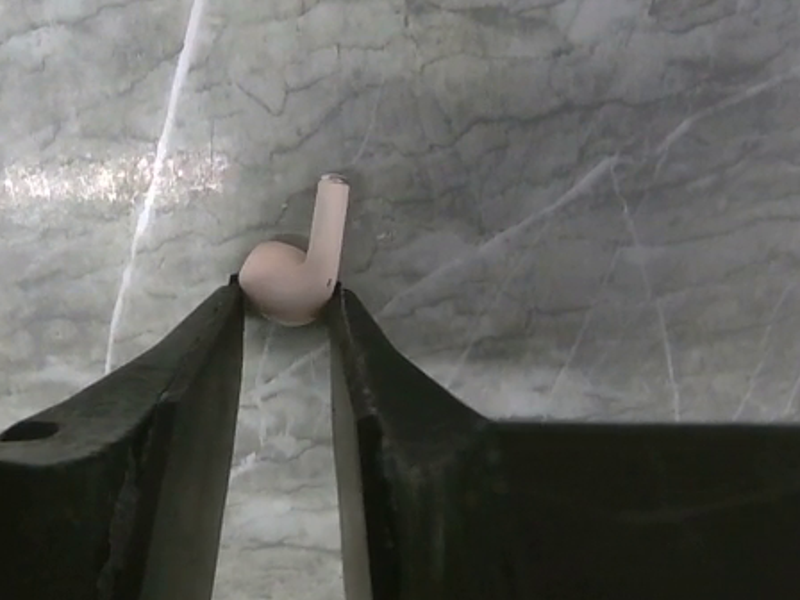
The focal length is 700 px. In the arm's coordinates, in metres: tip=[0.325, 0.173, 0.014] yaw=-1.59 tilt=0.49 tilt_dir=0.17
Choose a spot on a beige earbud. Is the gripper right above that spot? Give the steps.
Beige earbud: at (293, 266)
Spot straight below the gripper: (284, 304)
Offset right in the image ≈ 0.002 m
Offset up in the image ≈ 0.009 m
Image right, in the arm's axes = (cos(yaw), sin(yaw)) = (cos(-1.59), sin(-1.59)) = (-0.019, -1.000)
Image up, in the arm's axes = (-sin(yaw), cos(yaw)) = (1.000, -0.019)
Move = offset right * image right + offset up * image up = 0.002 * (-0.019, -1.000) + 0.009 * (1.000, -0.019) = (0.009, -0.002) m
Goal = tip + move = (0.325, 0.173) + (0.009, -0.002) = (0.334, 0.171) m
Distance to move = sqrt(0.009^2 + (-0.002)^2) = 0.009 m
Lined up (within 0.02 m)? 0.009 < 0.02, so yes
